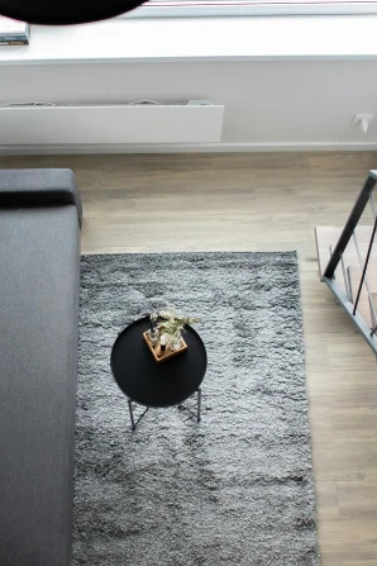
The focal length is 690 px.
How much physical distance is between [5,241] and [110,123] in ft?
3.00

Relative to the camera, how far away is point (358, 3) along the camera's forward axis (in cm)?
343

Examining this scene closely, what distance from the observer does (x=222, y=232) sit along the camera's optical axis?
3739 millimetres

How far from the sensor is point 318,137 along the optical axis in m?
3.95

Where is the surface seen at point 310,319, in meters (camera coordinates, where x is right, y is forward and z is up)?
(0.62, 3.55, -0.19)

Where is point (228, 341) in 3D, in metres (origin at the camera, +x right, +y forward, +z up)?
(0.20, 3.45, -0.29)

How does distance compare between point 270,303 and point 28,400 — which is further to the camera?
point 270,303

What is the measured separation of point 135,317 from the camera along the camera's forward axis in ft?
11.4

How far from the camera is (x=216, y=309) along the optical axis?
3509 mm

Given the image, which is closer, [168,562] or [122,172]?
[168,562]

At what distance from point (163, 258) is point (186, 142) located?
2.25ft

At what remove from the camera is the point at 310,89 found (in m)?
3.61

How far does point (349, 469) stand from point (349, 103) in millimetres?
1856

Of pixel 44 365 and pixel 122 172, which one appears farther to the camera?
pixel 122 172

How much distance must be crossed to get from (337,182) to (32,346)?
6.44ft

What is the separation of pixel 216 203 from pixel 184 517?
65.6 inches

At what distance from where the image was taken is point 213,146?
3.94m

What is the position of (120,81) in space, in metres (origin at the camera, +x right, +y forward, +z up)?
(-0.34, 3.49, 1.01)

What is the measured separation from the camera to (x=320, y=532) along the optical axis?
3.14 meters

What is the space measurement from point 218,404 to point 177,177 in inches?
51.6

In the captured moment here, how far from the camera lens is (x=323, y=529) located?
124 inches
